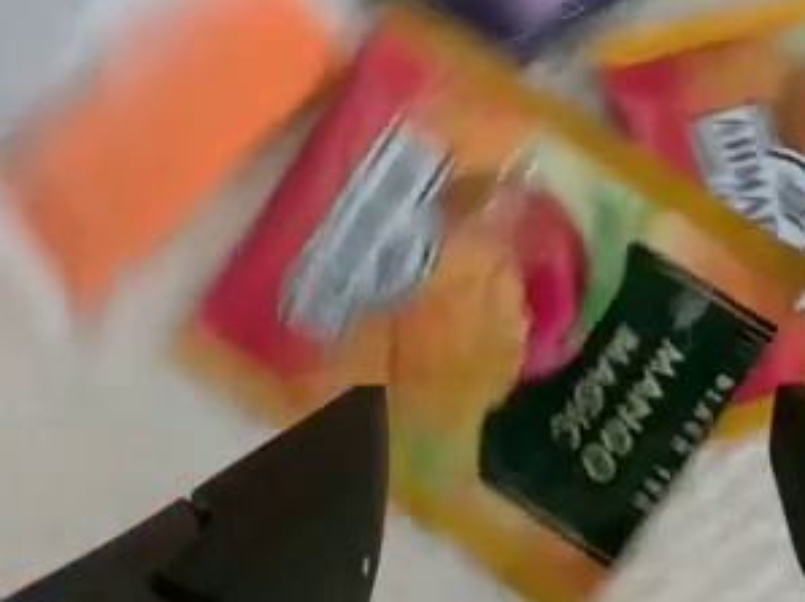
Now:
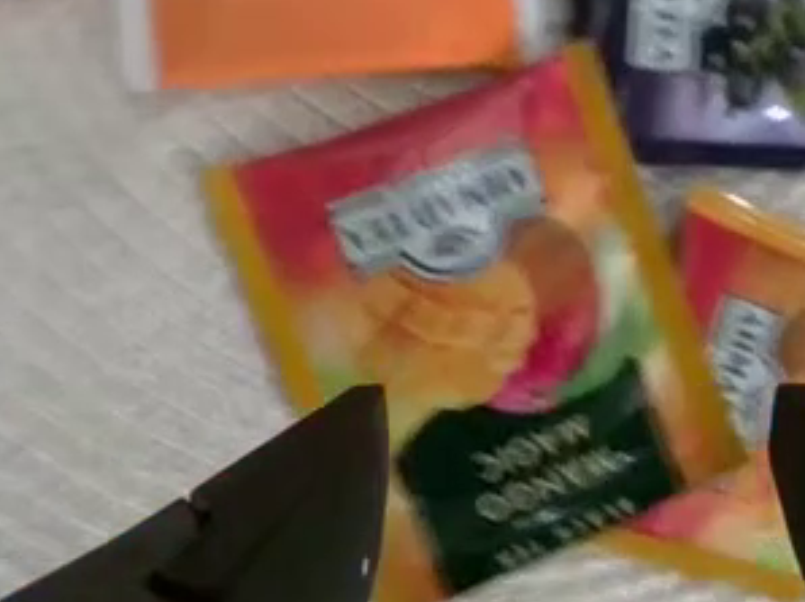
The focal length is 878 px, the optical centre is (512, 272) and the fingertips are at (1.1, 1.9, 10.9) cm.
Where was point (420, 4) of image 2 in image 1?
[232, 78]
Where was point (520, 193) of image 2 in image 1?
[424, 167]
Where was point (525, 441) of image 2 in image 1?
[585, 385]
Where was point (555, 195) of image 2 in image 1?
[460, 147]
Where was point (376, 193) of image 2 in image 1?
[307, 255]
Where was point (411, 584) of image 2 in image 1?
[570, 577]
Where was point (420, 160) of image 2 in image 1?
[324, 200]
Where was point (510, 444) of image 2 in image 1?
[575, 398]
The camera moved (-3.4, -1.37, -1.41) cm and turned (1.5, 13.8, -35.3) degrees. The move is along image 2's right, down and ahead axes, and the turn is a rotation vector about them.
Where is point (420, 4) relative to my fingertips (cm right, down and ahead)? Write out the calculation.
Same point in image 1: (232, 78)
Lens distortion: small
Corrected for the turn = (232, 78) rotated by (-1.5, -13.8, 35.3) degrees = (172, -119)
Parallax in x = 172 − 420 = -248 px
Pixels from centre = 172 − 512 = -340 px
Depth = (focal length × move right − pixels from centre × move ahead) / parallax = (878 × (-3.4) − (-340) × (-1.41)) / (-248) = (-2985.2 − 479.4) / (-248) = -3464.6 / (-248) = 14.0 cm
Right of the camera = (x − centre x) × depth / focal length = (420 − 512) × 14.0 / 878 = -1.5 cm
Down from the camera = (y − centre y) × depth / focal length = (4 − 272) × 14.0 / 878 = -4.3 cm
Offset = (right, down, depth) − fingertips = (-1.5, -4.3, 14.0) − (1.1, 1.9, 10.9) = (-2.6, -6.2, 3.1) cm
Is that point where the fingertips would close? no
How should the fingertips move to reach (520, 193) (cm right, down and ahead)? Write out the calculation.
Same point in image 1: (424, 167)
Lens distortion: small
Corrected for the turn = (424, 167) rotated by (-1.5, -13.8, 35.3) degrees = (291, 87)
Parallax in x = 291 − 520 = -229 px
Pixels from centre = 291 − 512 = -221 px
Depth = (focal length × move right − pixels from centre × move ahead) / parallax = (878 × (-3.4) − (-221) × (-1.41)) / (-229) = (-2985.2 − 311.61) / (-229) = -3296.81 / (-229) = 14.4 cm
Right of the camera = (x − centre x) × depth / focal length = (520 − 512) × 14.4 / 878 = 0.1 cm
Down from the camera = (y − centre y) × depth / focal length = (193 − 272) × 14.4 / 878 = -1.3 cm
Offset = (right, down, depth) − fingertips = (0.1, -1.3, 14.4) − (1.1, 1.9, 10.9) = (-1.0, -3.2, 3.5) cm
Is that point where the fingertips would close? no
